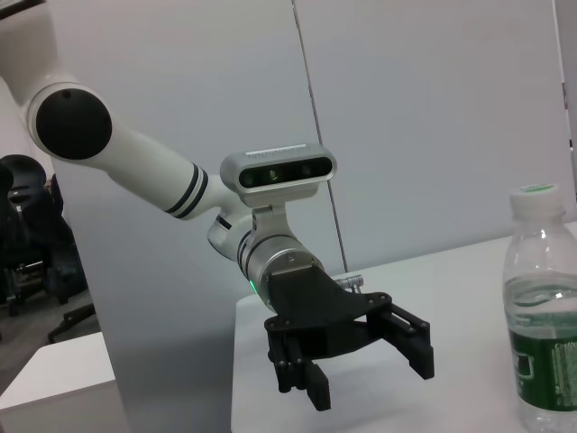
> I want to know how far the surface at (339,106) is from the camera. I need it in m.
0.86 metres or so.
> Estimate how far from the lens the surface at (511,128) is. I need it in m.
0.90 metres.
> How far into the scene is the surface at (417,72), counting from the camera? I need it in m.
About 0.86 metres.
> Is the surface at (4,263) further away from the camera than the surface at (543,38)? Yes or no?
Yes
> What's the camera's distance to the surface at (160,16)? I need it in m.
About 0.80 metres from the camera.
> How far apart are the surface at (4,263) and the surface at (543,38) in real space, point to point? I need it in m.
About 2.90 metres apart.
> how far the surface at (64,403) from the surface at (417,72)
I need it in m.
Around 1.02 metres.
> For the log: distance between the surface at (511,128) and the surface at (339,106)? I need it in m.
Best guess: 0.29 metres.
